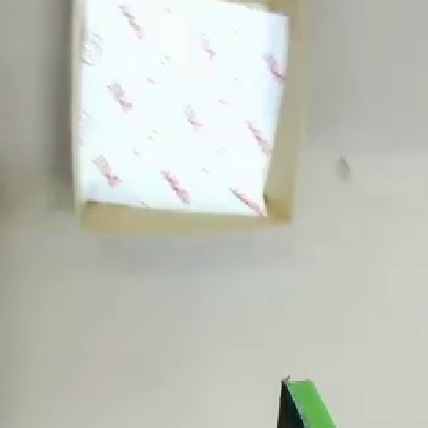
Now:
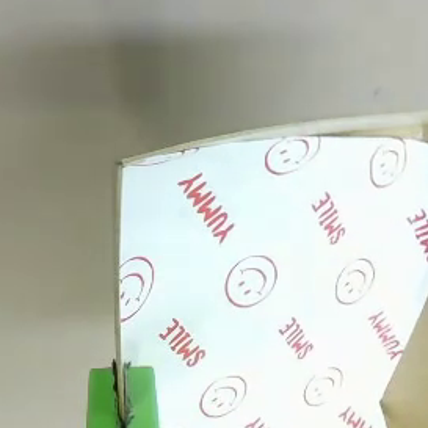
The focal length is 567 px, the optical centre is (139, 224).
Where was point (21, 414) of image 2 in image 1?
[105, 344]
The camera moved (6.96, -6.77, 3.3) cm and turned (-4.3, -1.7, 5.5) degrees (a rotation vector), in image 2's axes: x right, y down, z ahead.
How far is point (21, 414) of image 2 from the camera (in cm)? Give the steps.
In image 1: (105, 344)
Lens distortion: too large to triangulate
Depth ≈ 33.9 cm
